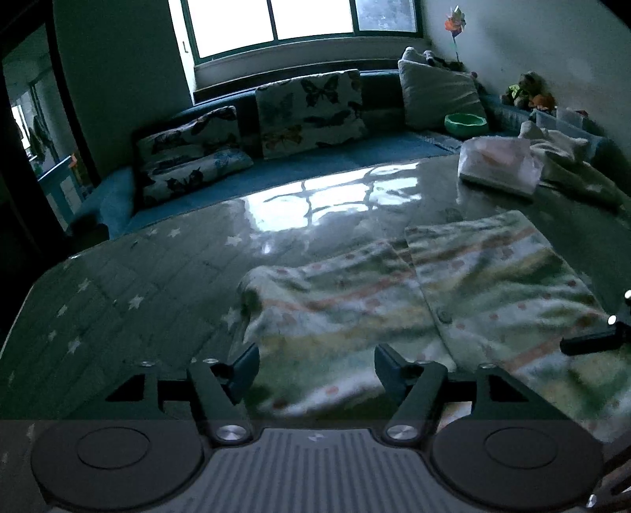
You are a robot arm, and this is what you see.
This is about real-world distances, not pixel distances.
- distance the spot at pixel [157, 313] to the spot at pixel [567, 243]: 480 mm
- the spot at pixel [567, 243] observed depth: 260 mm
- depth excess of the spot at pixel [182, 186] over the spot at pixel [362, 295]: 1044 mm
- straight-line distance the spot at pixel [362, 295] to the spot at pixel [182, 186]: 1345 mm
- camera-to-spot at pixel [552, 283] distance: 218 mm
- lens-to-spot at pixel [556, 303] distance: 202 mm
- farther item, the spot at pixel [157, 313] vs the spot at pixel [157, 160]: The spot at pixel [157, 160]
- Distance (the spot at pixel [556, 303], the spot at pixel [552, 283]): 26 mm
